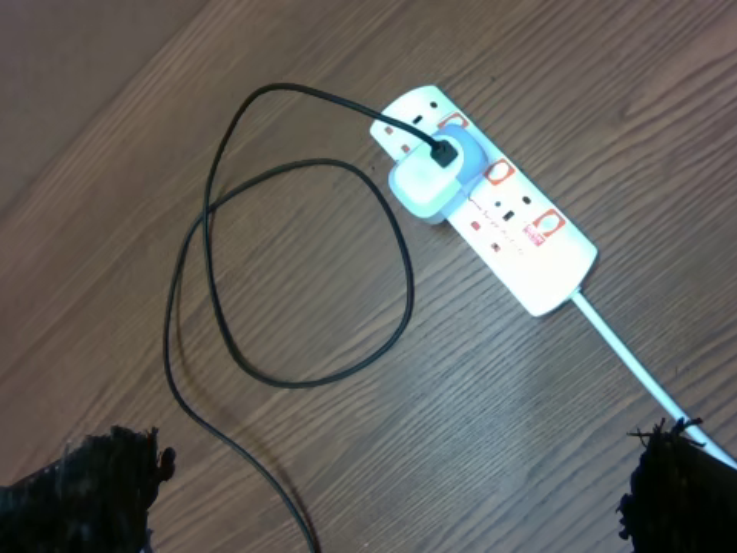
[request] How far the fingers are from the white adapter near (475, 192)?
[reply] Roughly 0.299m.
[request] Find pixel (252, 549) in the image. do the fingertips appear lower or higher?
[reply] Higher.
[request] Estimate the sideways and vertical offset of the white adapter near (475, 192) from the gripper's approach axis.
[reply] Right 0.053m, down 0.028m.
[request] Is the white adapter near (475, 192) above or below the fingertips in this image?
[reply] Above.
